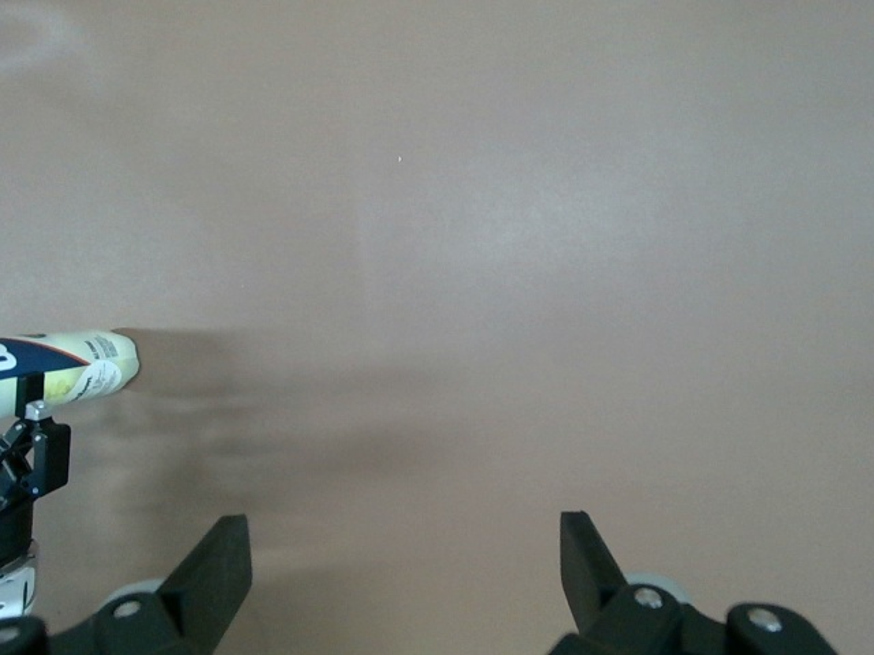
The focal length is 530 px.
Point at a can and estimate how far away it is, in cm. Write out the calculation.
Location: (86, 365)
Edge pixels: (62, 334), (71, 401)
Size in pixels = sqrt((71 - 62)**2 + (401 - 334)**2) = 68 px
Actual size ~ 6.8 cm
Depth = focal length * actual size / size in pixels = 530 * 6.8 / 68 = 53.0 cm
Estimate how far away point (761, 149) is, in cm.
58.2
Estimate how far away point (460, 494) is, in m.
0.624
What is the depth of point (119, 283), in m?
0.608
